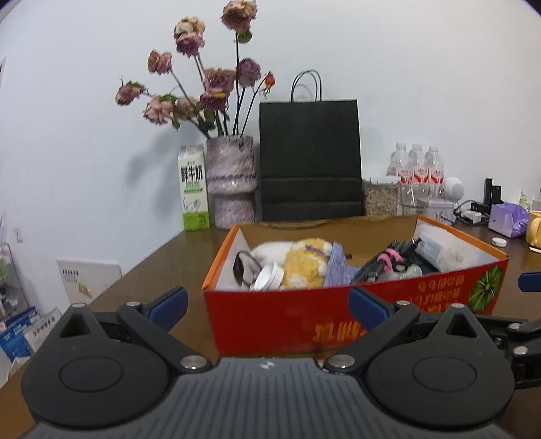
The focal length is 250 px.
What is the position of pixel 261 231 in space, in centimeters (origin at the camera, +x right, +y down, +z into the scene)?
(-1.1, 1.0, 40.5)

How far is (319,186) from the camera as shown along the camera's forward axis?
0.61m

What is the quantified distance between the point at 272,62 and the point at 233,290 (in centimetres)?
69.5

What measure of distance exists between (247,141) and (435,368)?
61.7cm

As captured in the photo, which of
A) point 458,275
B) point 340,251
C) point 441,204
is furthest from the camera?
point 441,204

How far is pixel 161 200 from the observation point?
2.499 ft

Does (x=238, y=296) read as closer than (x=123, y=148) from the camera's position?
Yes

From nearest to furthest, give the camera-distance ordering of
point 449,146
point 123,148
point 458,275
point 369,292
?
point 369,292, point 458,275, point 449,146, point 123,148

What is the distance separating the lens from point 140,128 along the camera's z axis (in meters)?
0.71

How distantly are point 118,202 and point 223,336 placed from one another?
30.63 inches

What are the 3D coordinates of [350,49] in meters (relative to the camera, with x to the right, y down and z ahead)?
(0.250, -0.537, 0.601)

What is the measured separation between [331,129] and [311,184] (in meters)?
0.14

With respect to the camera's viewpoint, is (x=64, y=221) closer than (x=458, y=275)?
No

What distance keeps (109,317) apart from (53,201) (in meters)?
1.14

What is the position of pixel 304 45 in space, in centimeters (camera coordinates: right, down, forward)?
(10.6, -54.2, 61.1)

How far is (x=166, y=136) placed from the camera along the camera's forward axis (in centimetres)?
71.2

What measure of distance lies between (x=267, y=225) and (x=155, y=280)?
20.3 centimetres

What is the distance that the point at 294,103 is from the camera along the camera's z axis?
0.57 meters

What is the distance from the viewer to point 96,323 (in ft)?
0.23

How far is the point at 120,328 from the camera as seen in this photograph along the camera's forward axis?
0.08m

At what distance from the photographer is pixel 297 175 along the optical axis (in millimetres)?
607

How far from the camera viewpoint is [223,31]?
24.05 inches

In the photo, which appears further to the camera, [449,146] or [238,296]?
[449,146]
